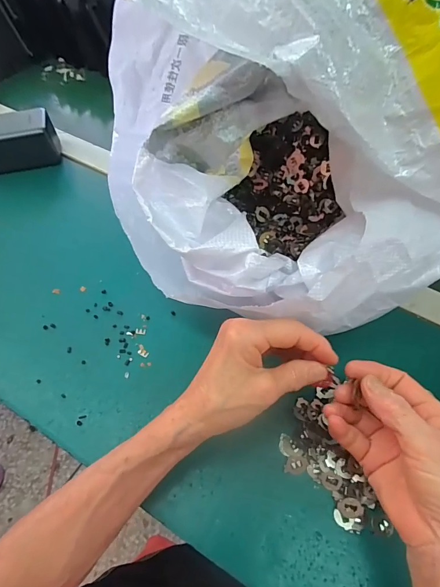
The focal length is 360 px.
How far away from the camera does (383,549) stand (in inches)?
10.12

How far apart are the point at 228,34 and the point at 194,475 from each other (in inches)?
12.64

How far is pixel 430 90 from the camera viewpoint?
24.5 centimetres

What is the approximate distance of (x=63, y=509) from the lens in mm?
240

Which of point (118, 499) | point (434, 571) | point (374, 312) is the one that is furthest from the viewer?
point (374, 312)

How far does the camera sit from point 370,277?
0.874 feet

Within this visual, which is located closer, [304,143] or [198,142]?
[198,142]

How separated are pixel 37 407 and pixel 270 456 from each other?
0.725 feet

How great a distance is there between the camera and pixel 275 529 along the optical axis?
0.876 ft

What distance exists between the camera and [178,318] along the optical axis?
1.254 feet

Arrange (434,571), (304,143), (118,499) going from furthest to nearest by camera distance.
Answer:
(304,143) → (118,499) → (434,571)

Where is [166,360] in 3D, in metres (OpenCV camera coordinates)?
(-0.054, 0.070, 0.356)

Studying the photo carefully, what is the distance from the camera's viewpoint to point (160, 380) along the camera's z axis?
1.127ft

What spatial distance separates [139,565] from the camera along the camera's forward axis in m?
0.420

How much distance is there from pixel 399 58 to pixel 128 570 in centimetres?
57.4

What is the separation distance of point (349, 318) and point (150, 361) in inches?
7.65

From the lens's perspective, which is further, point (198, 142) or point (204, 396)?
point (198, 142)

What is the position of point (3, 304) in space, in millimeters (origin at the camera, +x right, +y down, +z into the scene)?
(-241, 16, 398)

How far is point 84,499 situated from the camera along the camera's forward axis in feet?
0.796

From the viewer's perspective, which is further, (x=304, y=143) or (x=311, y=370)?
(x=304, y=143)

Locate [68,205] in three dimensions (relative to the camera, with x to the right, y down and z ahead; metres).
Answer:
(-0.204, -0.113, 0.499)

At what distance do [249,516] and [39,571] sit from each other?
0.158 meters

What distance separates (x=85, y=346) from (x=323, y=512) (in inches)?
10.67
